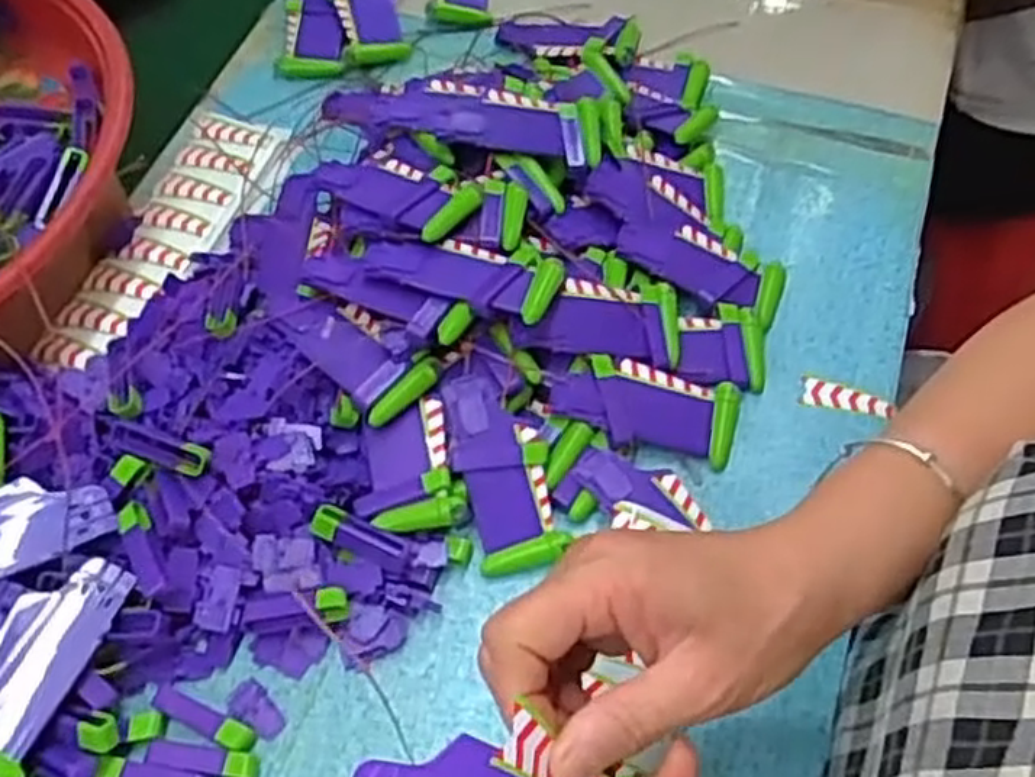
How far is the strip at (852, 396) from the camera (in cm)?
50.3
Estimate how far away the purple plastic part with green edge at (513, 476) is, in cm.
46.0
